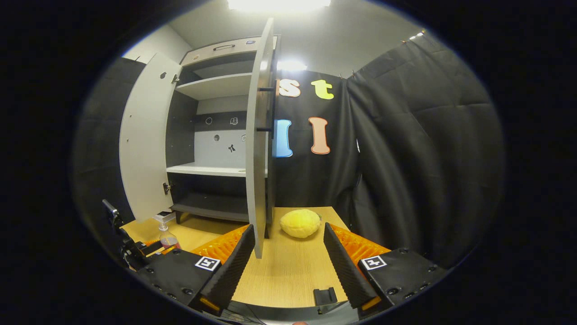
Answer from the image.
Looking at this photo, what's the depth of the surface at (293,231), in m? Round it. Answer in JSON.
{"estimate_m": 0.58}
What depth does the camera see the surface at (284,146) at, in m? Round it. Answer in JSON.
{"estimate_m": 0.96}
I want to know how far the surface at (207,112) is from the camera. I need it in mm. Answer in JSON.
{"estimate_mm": 746}
